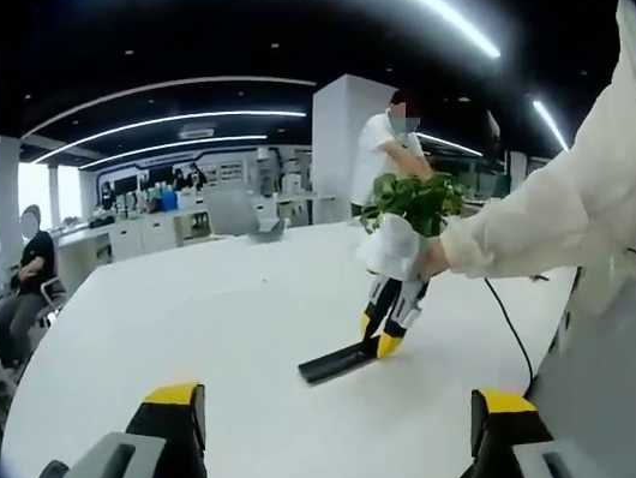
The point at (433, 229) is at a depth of 74.9cm.
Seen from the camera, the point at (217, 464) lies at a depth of 16.7cm.
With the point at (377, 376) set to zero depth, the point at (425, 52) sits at 201.0cm.
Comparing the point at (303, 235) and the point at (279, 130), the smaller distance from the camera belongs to the point at (303, 235).
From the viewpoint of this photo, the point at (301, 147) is 472.9cm away.
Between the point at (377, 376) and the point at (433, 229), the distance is 57.8cm.
